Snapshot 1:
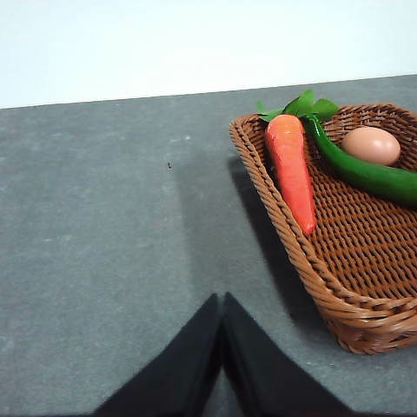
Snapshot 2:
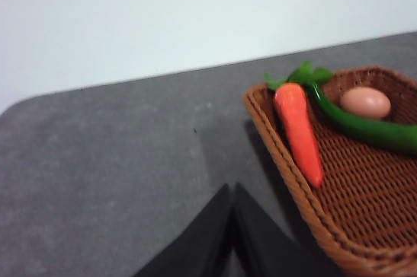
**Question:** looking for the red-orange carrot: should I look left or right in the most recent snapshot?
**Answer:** right

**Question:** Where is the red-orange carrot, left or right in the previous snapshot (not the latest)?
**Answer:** right

